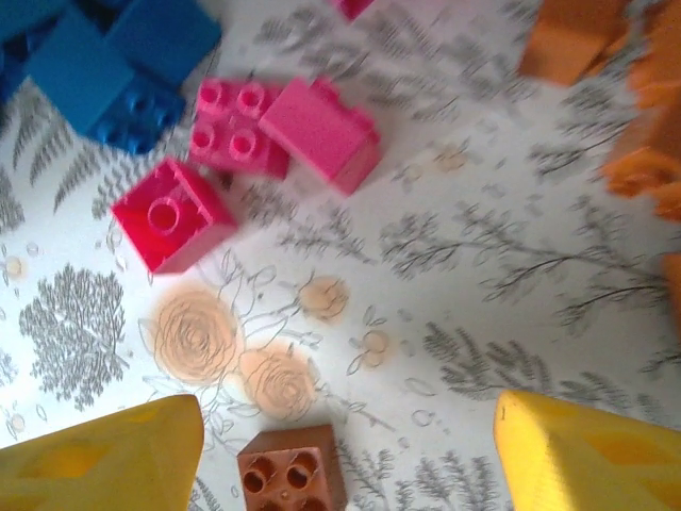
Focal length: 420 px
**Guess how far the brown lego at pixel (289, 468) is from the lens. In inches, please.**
5.6 inches

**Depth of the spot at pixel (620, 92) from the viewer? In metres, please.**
0.139 metres

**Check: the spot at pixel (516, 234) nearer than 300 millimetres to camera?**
yep

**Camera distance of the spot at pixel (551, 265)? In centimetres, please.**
14.3 centimetres

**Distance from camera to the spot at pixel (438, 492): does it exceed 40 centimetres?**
nope

